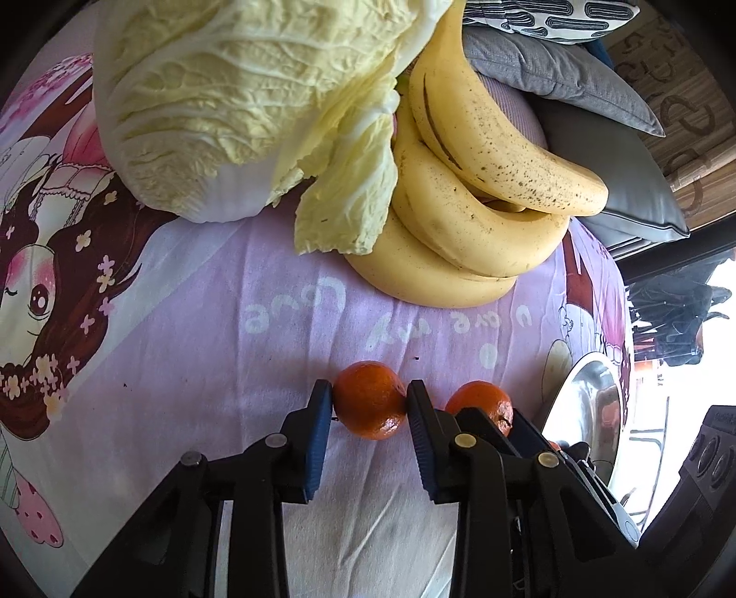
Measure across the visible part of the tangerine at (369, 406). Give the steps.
True size ~ 3.8 cm
Edge pixels: (369, 361), (369, 439)
Apparent size = 439 - 361 = 78 px
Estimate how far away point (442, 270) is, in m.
0.167
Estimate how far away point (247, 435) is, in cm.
13.2
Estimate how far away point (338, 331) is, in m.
0.163
